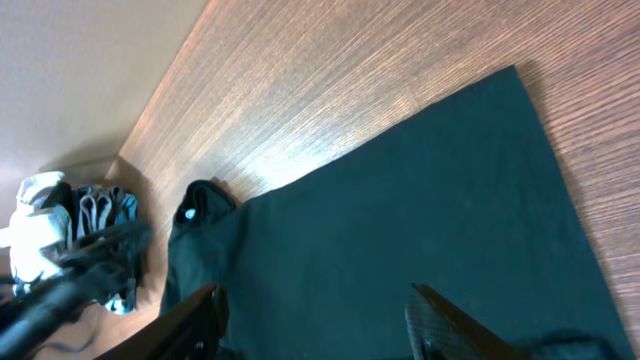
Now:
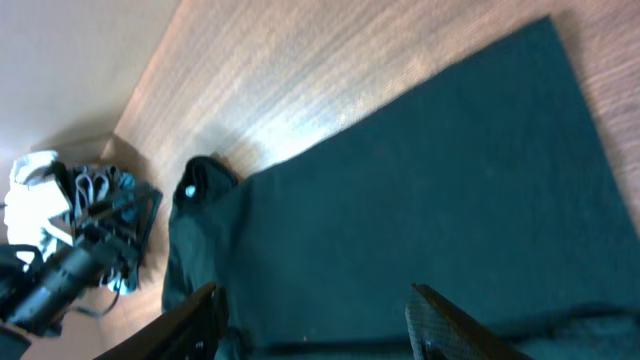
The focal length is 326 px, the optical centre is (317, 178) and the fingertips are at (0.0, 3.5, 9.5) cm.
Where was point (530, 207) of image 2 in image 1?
[505, 238]
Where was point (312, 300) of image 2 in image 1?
[307, 324]
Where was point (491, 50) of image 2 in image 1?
[466, 93]
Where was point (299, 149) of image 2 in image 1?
[294, 177]
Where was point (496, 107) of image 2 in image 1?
[472, 144]
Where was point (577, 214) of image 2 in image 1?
[546, 246]
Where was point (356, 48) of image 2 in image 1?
[347, 86]
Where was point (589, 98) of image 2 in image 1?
[552, 139]
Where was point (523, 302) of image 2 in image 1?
[501, 327]
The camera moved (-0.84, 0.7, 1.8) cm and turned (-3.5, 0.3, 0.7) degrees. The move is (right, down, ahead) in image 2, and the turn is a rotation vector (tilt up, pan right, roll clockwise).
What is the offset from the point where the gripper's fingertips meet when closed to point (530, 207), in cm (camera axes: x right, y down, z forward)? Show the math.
Match in image 1: (505, 238)
Lens distortion: small
Without the rotation = (505, 238) rotated by (3.5, -0.3, -0.7) degrees = (502, 215)
Parallax in x = 502 - 530 = -28 px
Pixels from centre = 502 - 317 = 185 px
Depth = (focal length * move right - pixels from centre * move ahead) / parallax = (326 * (-0.84) - 185 * 1.8) / (-28) = (-273.84 - 333) / (-28) = -606.84 / (-28) = 21.7 cm
Right of the camera ≈ 14.4 cm
Down from the camera ≈ 1.9 cm
Offset = (right, down, depth) - fingertips = (14.4, 1.9, 21.7) - (0.0, 3.5, 9.5) = (14.4, -1.6, 12.2) cm
Is that point where the fingertips would close? no
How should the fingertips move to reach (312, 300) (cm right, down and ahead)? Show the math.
Match in image 1: (307, 324)
Lens distortion: small
Without the rotation = (307, 324) rotated by (3.5, -0.3, -0.7) degrees = (307, 301)
Parallax in x = 307 - 312 = -5 px, too small to triangulate
Depth by eye ≈ 34.6 cm
Right of the camera = (x - centre x) * depth / focal length = (312 - 317) * 34.6 / 326 = -0.5 cm
Down from the camera = (y - centre y) * depth / focal length = (300 - 178) * 34.6 / 326 = 12.9 cm
Offset = (right, down, depth) - fingertips = (-0.5, 12.9, 34.6) - (0.0, 3.5, 9.5) = (-0.5, 9.4, 25.1) cm
Is that point where the fingertips would close? no
